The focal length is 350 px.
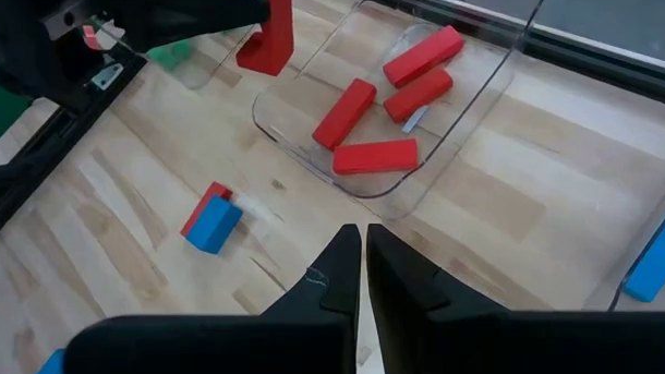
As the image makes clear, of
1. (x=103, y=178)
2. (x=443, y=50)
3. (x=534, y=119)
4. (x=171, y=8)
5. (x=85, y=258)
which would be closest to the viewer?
(x=171, y=8)

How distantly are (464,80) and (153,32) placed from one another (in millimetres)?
319

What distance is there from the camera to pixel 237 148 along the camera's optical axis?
46.5cm

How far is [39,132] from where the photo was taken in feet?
1.952

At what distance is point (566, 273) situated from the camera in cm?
30.0

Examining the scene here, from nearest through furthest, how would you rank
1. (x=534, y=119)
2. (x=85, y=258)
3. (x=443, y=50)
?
(x=534, y=119), (x=443, y=50), (x=85, y=258)

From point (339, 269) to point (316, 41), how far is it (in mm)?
466

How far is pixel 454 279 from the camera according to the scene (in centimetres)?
7.1

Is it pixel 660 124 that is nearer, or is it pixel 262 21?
pixel 262 21

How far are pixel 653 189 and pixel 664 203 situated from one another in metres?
0.014

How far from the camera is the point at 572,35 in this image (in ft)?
1.143

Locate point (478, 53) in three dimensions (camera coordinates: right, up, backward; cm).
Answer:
(16.6, 15.2, -39.8)

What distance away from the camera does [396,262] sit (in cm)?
7.9

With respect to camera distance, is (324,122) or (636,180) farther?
(324,122)

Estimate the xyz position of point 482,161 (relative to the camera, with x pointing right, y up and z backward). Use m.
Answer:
(0.152, 0.025, -0.356)

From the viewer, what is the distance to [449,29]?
1.311 feet

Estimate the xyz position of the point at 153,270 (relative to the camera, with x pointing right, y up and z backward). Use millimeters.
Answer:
(-223, -104, -442)

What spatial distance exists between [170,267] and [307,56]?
326 mm

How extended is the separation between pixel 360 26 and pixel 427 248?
30.6 centimetres

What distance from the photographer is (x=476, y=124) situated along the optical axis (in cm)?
37.1

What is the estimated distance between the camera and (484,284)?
1.043ft

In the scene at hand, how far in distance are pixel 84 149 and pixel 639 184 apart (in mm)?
724

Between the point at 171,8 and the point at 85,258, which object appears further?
the point at 85,258
